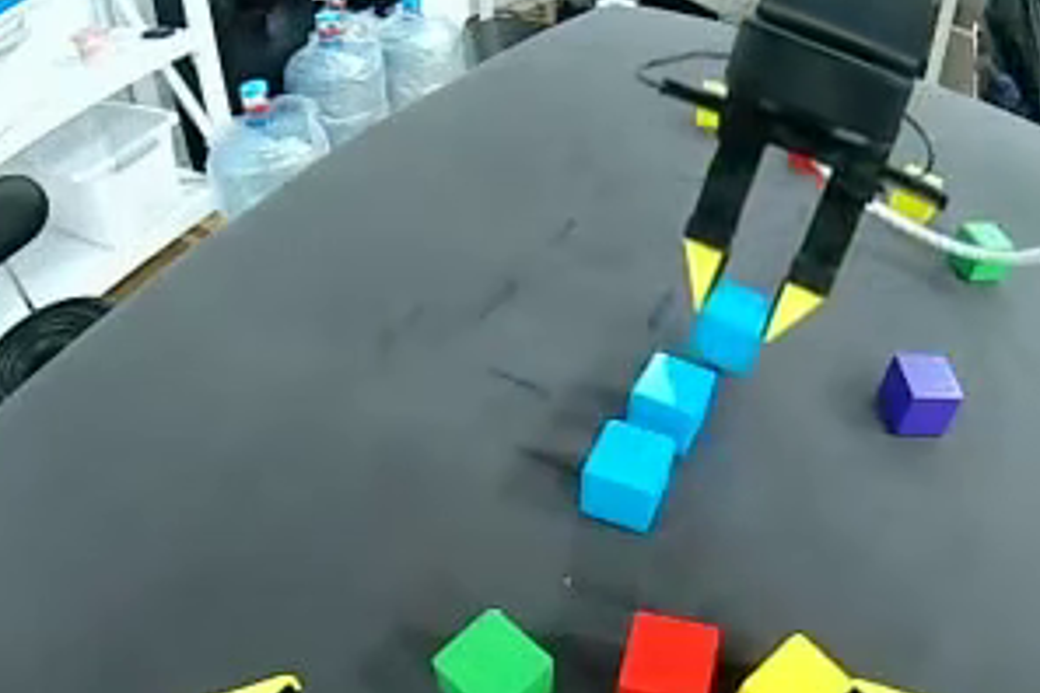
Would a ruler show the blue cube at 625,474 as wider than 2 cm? Yes
